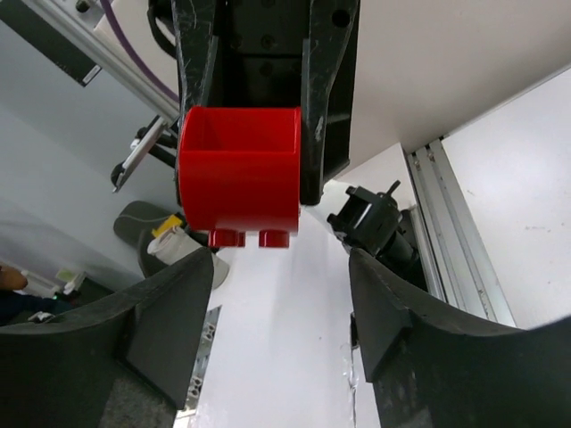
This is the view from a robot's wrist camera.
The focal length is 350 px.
The actual distance between point (415, 356) and point (228, 17) is close to sixteen centimetres.
Along the camera's viewing axis, point (206, 147) is ten centimetres out.
Of point (215, 86) and point (556, 230), the shallower in depth is point (215, 86).
Of point (260, 198) and point (88, 285), the camera is closer to point (260, 198).
Between point (228, 17) and point (415, 356), the more distant from the lens is point (228, 17).
A straight line from point (556, 230) to point (88, 285) would be two hundred ninety-eight centimetres long.
